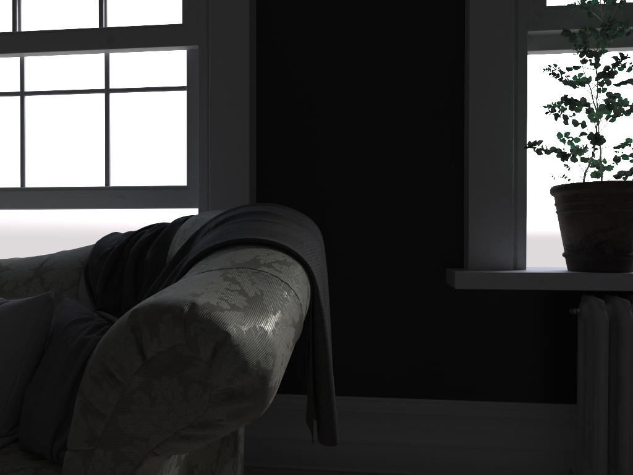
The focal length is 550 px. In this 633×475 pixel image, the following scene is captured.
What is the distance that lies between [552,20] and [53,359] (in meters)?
2.24

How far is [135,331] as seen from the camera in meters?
0.85

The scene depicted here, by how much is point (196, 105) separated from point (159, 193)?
1.43 feet

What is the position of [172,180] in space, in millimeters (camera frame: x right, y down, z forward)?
(-666, -313, 2541)

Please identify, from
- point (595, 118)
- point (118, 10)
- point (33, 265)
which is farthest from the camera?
point (118, 10)

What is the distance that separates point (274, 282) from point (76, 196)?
1902 millimetres

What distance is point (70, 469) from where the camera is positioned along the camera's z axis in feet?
2.86

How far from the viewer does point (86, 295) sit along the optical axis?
6.09 feet

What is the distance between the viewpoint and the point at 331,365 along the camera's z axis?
118cm

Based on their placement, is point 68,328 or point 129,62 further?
point 129,62

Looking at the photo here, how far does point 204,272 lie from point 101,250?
1.04 metres

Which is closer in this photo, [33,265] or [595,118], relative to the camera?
[33,265]

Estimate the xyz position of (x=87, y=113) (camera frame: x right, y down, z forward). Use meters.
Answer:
(-1.08, -0.64, 2.59)

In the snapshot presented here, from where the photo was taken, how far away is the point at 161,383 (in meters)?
0.84

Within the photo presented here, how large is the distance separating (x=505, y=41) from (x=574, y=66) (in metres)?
0.29

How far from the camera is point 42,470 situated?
4.55 ft

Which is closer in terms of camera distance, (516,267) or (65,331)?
(65,331)

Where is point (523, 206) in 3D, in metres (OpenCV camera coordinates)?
(0.86, -0.17, 2.28)

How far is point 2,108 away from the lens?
264 cm

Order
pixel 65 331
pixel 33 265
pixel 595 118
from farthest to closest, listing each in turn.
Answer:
pixel 595 118 → pixel 33 265 → pixel 65 331

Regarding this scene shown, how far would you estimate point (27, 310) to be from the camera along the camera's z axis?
5.11ft

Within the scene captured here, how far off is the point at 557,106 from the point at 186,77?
1636 millimetres

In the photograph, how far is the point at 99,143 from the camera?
2.58 m
